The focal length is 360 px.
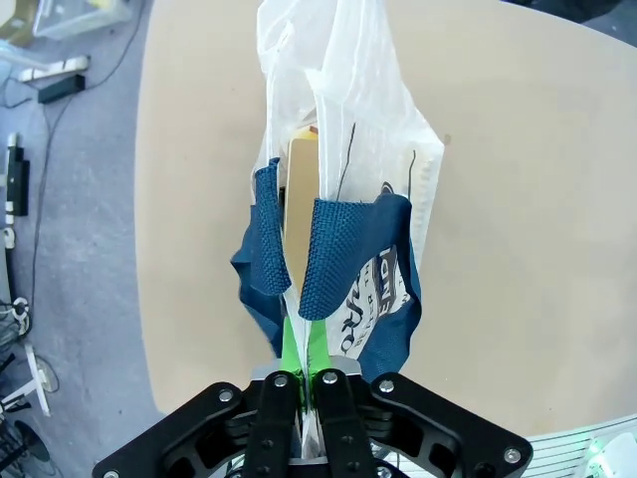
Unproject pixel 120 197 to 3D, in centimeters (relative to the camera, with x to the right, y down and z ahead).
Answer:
(-81.0, -23.3, 125.4)

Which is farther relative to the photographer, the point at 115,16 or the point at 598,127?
the point at 115,16

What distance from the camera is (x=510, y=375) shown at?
0.426 m

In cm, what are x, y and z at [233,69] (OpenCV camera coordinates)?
(-10.9, -22.1, 37.6)

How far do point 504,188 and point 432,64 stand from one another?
0.167 m

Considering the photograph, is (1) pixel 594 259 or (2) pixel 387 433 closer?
(2) pixel 387 433

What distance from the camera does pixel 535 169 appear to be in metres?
0.373

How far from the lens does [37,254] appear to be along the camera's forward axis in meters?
1.341

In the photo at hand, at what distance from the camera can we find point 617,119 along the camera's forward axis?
34.4 centimetres

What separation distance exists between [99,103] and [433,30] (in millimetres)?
1409

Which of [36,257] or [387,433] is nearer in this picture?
[387,433]

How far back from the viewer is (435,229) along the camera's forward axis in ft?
1.303

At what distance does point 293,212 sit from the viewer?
120mm

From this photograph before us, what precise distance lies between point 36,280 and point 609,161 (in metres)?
2.078

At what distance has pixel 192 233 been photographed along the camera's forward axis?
0.416 m

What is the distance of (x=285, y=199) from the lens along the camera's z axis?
121mm

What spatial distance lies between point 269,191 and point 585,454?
0.973 metres

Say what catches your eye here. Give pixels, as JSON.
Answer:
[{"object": "bag", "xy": [368, 129]}]
